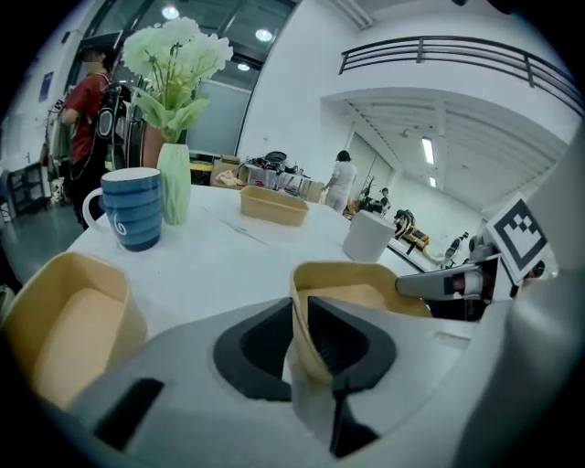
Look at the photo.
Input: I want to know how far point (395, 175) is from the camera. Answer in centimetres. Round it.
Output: 451 centimetres.
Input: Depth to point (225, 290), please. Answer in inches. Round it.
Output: 5 inches.
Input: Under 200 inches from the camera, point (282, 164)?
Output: Yes.
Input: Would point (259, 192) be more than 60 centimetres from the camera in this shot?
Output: No.
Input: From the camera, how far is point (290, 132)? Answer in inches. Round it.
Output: 87 inches.
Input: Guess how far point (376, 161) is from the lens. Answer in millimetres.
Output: 3958 millimetres.
